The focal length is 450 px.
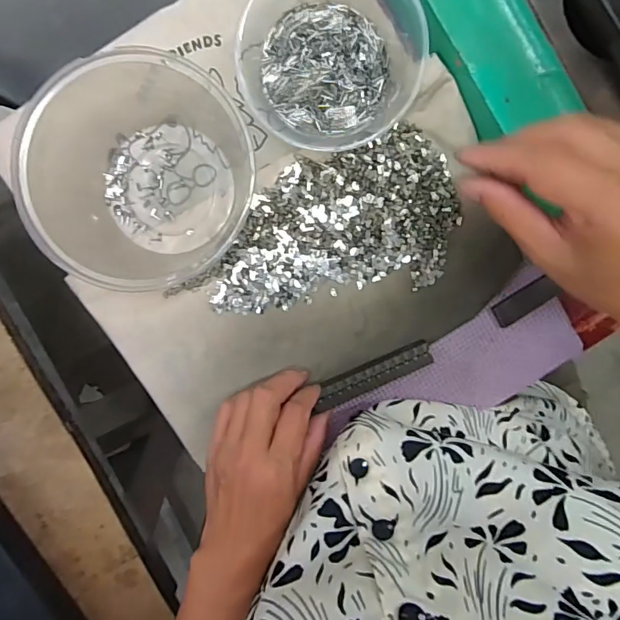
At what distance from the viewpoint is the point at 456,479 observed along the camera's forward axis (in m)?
0.275

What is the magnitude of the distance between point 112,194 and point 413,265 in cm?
23.6

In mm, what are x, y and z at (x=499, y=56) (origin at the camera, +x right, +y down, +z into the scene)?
(122, -165, 286)

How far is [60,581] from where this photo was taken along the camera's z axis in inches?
13.87

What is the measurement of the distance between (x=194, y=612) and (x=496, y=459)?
0.223 m

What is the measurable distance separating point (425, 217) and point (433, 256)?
30 mm

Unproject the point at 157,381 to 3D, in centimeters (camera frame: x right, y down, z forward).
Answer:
(-12.2, 5.5, 36.1)

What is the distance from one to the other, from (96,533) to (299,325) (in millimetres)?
217

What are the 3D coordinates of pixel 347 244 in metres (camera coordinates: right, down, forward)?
(0.027, -0.051, 0.339)

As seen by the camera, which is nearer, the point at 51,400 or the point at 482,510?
the point at 482,510

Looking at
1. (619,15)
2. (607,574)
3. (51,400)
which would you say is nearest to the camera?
(607,574)

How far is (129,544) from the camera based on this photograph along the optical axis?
35.5cm

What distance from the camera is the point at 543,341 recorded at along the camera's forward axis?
0.368 m

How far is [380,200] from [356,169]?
0.030 metres

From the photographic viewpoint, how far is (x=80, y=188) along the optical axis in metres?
0.325

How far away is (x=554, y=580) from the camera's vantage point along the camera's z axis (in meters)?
0.220

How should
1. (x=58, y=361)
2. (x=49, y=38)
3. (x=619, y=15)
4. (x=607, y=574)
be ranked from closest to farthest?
(x=607, y=574) < (x=619, y=15) < (x=49, y=38) < (x=58, y=361)

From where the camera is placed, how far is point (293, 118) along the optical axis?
0.308m

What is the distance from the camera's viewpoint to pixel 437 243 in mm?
343

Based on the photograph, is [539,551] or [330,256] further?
[330,256]

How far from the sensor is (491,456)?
10.81 inches

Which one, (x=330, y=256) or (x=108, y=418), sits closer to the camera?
(x=330, y=256)

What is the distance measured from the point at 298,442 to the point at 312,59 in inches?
10.34
